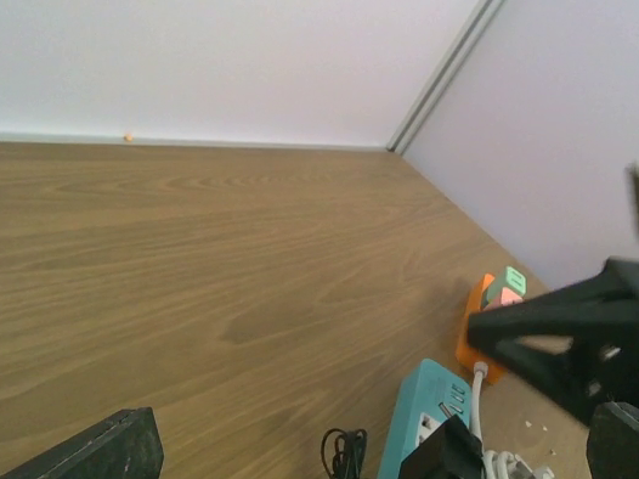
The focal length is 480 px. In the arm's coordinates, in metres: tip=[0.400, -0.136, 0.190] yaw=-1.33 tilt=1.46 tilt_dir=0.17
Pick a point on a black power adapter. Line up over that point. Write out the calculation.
Black power adapter: at (440, 473)
Going straight down, the gripper lands: below the image
Error right in the image ≈ 0.104 m
Error up in the image ≈ 0.088 m
Image right, in the arm's axes = (cos(yaw), sin(yaw)) = (cos(-1.33), sin(-1.33)) = (0.238, -0.971)
Image up, in the arm's axes = (-sin(yaw), cos(yaw)) = (0.971, 0.238)
Move = error right × image right + error up × image up = 0.104 × (0.238, -0.971) + 0.088 × (0.971, 0.238) = (0.110, -0.080) m
New position = tip + move = (0.400, -0.136) + (0.110, -0.080) = (0.510, -0.216) m
Length of the move = √(0.110² + (-0.080)²) = 0.136 m
Already lined up (within 0.02 m)? 0.136 ≥ 0.02, so no
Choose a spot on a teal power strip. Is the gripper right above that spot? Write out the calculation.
Teal power strip: at (433, 387)
Going straight down, the gripper lands: below the image
Error right in the image ≈ 0.140 m
Error up in the image ≈ 0.195 m
Image right, in the arm's axes = (cos(yaw), sin(yaw)) = (cos(-1.33), sin(-1.33)) = (0.238, -0.971)
Image up, in the arm's axes = (-sin(yaw), cos(yaw)) = (0.971, 0.238)
Move = error right × image right + error up × image up = 0.140 × (0.238, -0.971) + 0.195 × (0.971, 0.238) = (0.223, -0.090) m
New position = tip + move = (0.400, -0.136) + (0.223, -0.090) = (0.623, -0.226) m
Length of the move = √(0.223² + (-0.090)²) = 0.240 m
Lined up (within 0.02 m)? 0.240 ≥ 0.02, so no
